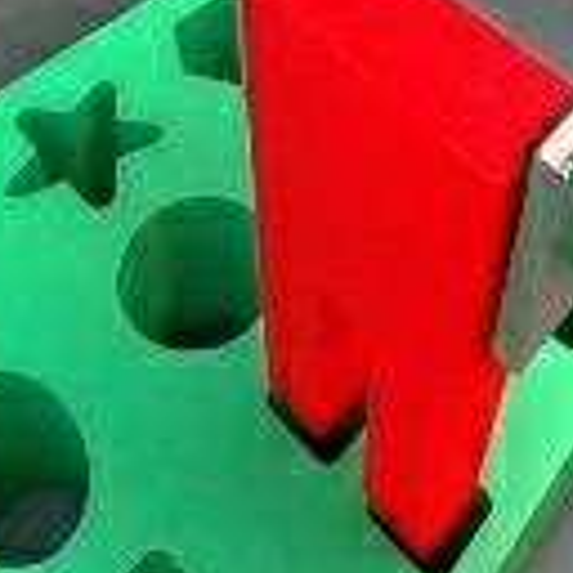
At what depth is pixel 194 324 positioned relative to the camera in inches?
11.16

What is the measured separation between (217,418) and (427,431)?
75 mm

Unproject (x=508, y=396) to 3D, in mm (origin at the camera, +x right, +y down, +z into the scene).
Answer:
(66, 25, 204)

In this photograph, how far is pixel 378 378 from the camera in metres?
0.15

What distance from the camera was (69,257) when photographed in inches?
9.39

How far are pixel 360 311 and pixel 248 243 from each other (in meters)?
0.12

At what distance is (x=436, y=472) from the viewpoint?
0.15 m

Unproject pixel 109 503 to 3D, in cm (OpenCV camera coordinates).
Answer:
(-4.7, 4.4, 19.1)

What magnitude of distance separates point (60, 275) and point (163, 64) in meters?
0.09

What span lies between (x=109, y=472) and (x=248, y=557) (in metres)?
0.04

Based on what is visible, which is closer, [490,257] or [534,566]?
[490,257]

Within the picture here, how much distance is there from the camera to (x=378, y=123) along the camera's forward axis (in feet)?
0.39

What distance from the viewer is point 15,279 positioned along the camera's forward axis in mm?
234

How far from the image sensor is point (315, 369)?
0.582 feet

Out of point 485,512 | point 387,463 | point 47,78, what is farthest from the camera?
point 47,78

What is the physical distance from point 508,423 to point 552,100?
4.12 inches

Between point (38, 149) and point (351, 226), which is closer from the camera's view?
point (351, 226)

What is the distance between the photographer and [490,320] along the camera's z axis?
0.12 metres

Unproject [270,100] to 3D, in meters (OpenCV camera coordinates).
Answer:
(-0.003, -0.028, 0.142)

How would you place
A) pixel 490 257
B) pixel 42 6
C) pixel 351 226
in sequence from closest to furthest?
pixel 490 257 < pixel 351 226 < pixel 42 6

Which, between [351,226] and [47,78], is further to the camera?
[47,78]

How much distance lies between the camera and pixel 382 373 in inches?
6.01

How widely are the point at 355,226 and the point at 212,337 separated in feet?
0.51
